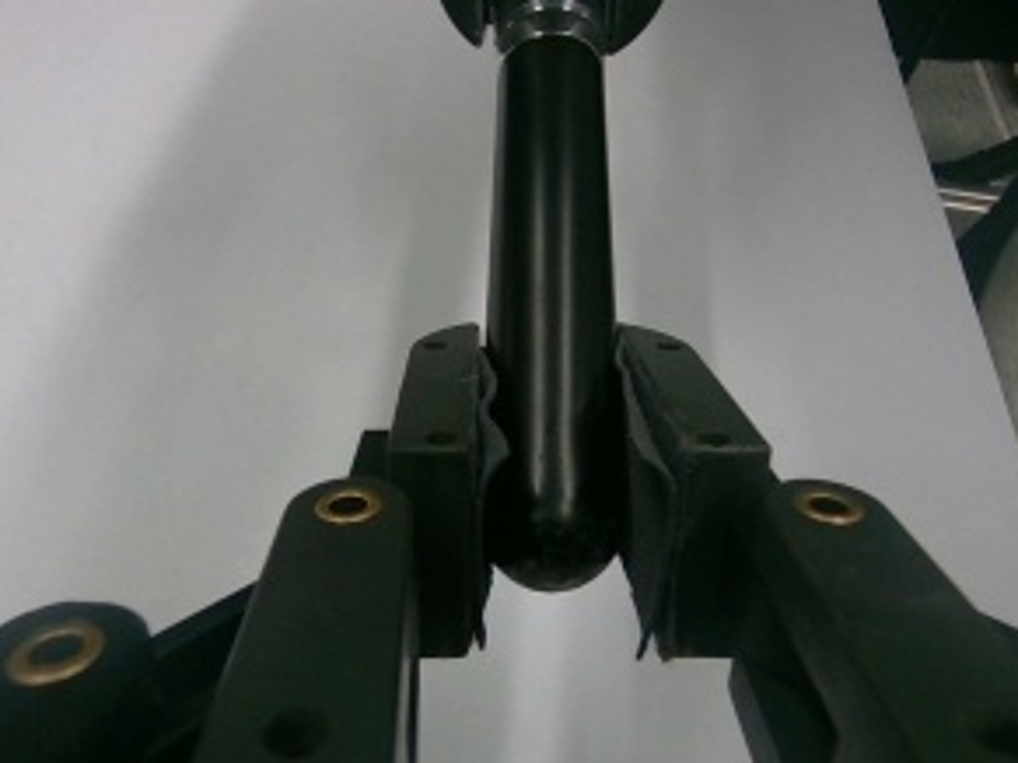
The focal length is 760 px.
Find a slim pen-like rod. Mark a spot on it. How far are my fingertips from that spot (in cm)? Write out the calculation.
Where the fingertips would meet: at (561, 433), depth: about 11.2 cm
Slim pen-like rod: at (550, 320), depth: about 10.4 cm
Forward = object depth - fingertip depth = 10.4 - 11.2 = -0.8 cm
Right of the fingertips: about -0.2 cm
Down from the fingertips: about -1.6 cm
Distance = sqrt(forward^2 + right^2 + down^2) = sqrt((-0.8)^2 + (-0.2)^2 + (-1.6)^2) = 1.8 cm
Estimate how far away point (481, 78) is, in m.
0.248
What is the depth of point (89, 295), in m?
0.188
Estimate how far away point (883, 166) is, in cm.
23.1
